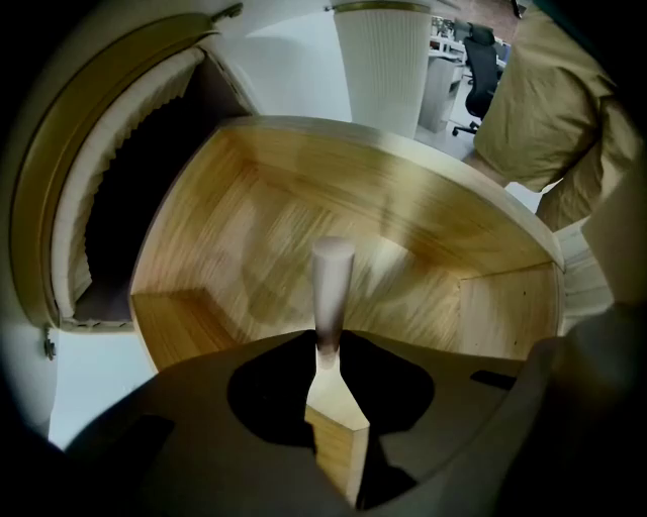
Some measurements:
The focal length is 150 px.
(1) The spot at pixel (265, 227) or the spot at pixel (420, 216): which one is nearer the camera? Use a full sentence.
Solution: Weighing the spot at pixel (265, 227) against the spot at pixel (420, 216) for camera distance, the nearer is the spot at pixel (420, 216).
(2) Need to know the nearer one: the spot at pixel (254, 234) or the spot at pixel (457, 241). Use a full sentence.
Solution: Comparing the spot at pixel (254, 234) and the spot at pixel (457, 241), the smaller distance from the camera belongs to the spot at pixel (457, 241).
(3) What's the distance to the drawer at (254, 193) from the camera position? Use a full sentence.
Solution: The drawer at (254, 193) appears at a camera distance of 18.2 cm.
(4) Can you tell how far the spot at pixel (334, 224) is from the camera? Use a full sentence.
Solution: The spot at pixel (334, 224) appears at a camera distance of 16.1 cm.
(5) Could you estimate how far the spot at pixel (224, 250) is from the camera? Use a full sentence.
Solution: Measured from the camera, the spot at pixel (224, 250) is 18.1 cm away.
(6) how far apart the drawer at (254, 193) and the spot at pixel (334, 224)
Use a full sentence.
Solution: A straight line from the drawer at (254, 193) to the spot at pixel (334, 224) would be 11.6 cm long.
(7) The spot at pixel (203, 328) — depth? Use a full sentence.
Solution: The estimated depth of the spot at pixel (203, 328) from the camera is 13.8 cm.
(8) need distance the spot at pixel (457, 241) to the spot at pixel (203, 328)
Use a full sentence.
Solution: Between the spot at pixel (457, 241) and the spot at pixel (203, 328), the distance is 25.3 cm.
